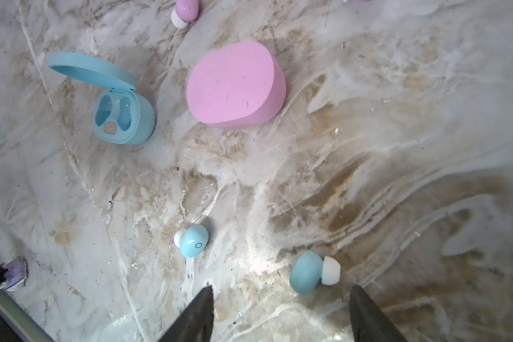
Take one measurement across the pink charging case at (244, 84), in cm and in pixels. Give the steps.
Physical span ≈ 6.0 cm
Opposite edges: (186, 98), (284, 76)
Span in pixels = √((284 - 186)² + (98 - 76)²) = 100 px
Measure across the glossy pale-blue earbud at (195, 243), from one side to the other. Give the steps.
Physical span ≈ 1.6 cm
Opposite edges: (186, 230), (201, 251)
Span in pixels = √((201 - 186)² + (251 - 230)²) = 26 px
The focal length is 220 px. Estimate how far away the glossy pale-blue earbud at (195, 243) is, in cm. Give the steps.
Distance = focal length × physical span / span in pixels = 220 × 1.6 / 26 = 13.5 cm
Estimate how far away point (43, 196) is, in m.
0.24
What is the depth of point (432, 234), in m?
0.10
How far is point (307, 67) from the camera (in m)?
0.13
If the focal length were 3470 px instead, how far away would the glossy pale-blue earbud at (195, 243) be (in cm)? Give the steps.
Distance = focal length × physical span / span in pixels = 3470 × 1.6 / 26 = 213.5 cm
